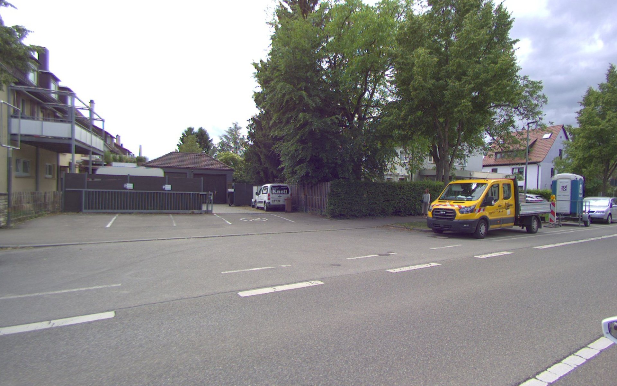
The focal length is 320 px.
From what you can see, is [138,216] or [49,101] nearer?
[138,216]

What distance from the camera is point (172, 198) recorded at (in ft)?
56.5

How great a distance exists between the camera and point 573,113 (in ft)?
94.3

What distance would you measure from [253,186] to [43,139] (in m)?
13.2

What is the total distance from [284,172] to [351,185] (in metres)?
7.74

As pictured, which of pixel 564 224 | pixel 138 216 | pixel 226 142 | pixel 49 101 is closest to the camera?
pixel 138 216

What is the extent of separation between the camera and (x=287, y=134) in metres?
20.6

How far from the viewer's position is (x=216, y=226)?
12.4m

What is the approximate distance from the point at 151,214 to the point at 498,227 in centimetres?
1615

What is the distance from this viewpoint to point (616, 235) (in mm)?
12127

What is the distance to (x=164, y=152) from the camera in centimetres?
3156

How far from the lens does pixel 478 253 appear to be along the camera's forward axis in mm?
8149

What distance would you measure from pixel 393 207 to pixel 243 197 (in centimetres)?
1367

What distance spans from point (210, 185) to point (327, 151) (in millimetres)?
17503

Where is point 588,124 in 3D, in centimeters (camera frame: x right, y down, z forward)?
(2271, -552, 2589)

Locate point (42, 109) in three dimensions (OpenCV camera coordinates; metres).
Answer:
(-16.55, -5.08, 19.53)

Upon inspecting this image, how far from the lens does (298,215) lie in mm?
17460

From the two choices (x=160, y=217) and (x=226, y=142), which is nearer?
(x=160, y=217)

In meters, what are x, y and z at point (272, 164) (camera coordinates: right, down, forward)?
(-2.97, -2.29, 24.60)

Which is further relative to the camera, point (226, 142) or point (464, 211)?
point (226, 142)

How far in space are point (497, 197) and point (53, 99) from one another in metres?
26.5

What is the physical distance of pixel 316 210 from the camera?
18820 mm

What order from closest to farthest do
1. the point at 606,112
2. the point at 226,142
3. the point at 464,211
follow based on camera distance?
the point at 464,211 < the point at 606,112 < the point at 226,142
